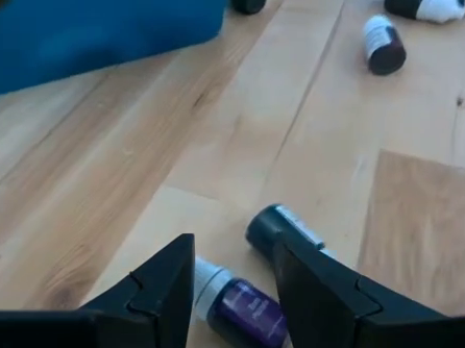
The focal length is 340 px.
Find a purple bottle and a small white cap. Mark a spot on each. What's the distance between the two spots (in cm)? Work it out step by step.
Purple bottle: pixel (241, 313), depth ≈ 9.9 cm
Small white cap: pixel (214, 276), depth ≈ 10.8 cm
Offset in the image plane ≈ 1.2 cm
Depth offset = 10.8 - 9.9 = 0.9 cm
Total distance = sqrt(offset in the image plane^2 + depth offset^2) = sqrt(1.2^2 + 0.9^2) = 1.5 cm
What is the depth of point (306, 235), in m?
0.116
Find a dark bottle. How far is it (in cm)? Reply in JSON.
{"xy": [276, 220], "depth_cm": 11.9}
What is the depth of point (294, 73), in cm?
20.1
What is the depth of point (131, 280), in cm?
7.2
